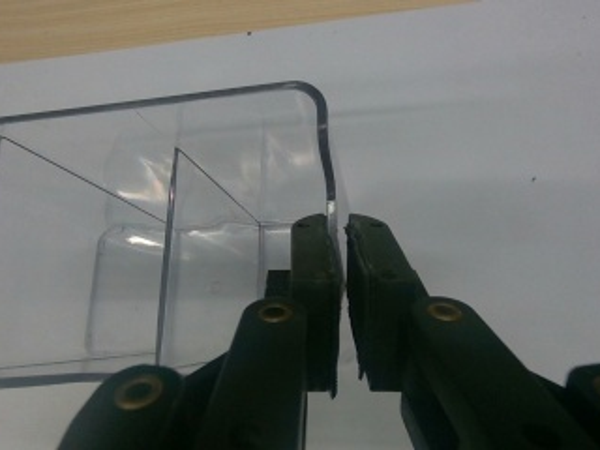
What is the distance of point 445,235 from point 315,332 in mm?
111

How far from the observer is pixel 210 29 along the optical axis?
0.788 ft

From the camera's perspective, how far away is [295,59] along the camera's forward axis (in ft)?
0.677

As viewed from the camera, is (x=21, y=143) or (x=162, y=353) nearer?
(x=162, y=353)

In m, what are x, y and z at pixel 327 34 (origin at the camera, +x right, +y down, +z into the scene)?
(0.014, -0.097, 0.206)

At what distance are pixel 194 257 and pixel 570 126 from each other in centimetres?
17.6

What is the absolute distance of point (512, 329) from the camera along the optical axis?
0.160 metres

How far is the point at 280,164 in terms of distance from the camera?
0.645ft

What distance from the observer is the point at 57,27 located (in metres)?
0.264

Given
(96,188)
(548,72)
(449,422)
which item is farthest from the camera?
(96,188)

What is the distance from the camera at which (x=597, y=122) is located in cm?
17.2

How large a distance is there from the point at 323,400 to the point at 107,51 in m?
0.217

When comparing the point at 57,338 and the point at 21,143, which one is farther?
the point at 21,143

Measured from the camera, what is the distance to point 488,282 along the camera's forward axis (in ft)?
0.542

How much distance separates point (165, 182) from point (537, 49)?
0.186 m

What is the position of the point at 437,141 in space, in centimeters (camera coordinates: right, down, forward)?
(6.2, -3.8, 18.3)

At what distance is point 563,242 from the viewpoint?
0.164 m

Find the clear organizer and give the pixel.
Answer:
(137, 254)
